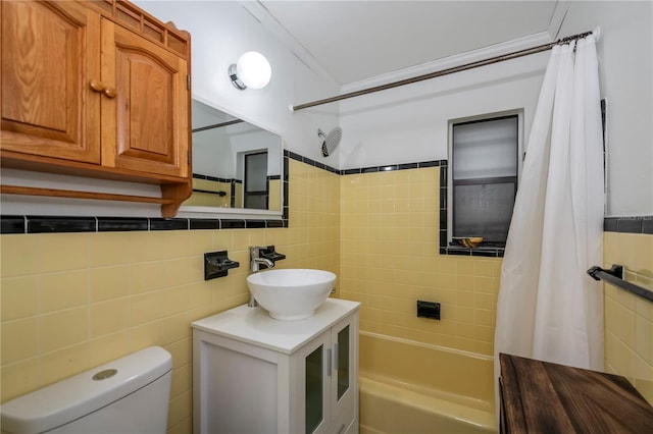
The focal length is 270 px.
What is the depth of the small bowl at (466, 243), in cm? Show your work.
Edge pixels: (452, 241), (483, 241)
Actual span ≈ 22.3 cm
Span in pixels = 483 - 452 = 31 px
Depth = focal length · actual span / span in pixels = 270 · 22.3 / 31 = 194.2 cm
